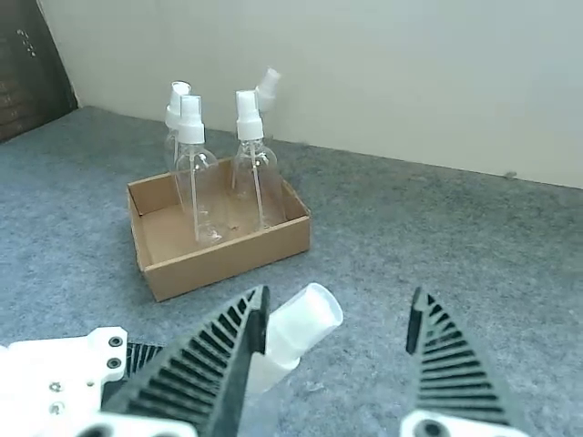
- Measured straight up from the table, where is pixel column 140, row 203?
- It's 1.8 centimeters up.
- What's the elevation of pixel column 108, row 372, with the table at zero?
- Its height is 13.2 centimeters.
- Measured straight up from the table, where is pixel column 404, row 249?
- Its height is 0.0 centimeters.
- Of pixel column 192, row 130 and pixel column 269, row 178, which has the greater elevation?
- Pixel column 192, row 130 is higher.
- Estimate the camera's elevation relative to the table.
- It's 27.3 centimeters up.
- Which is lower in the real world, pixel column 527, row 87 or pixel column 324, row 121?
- It's pixel column 324, row 121.
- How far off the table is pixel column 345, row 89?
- Its height is 8.3 centimeters.
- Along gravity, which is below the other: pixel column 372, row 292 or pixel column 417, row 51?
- Pixel column 372, row 292 is lower.
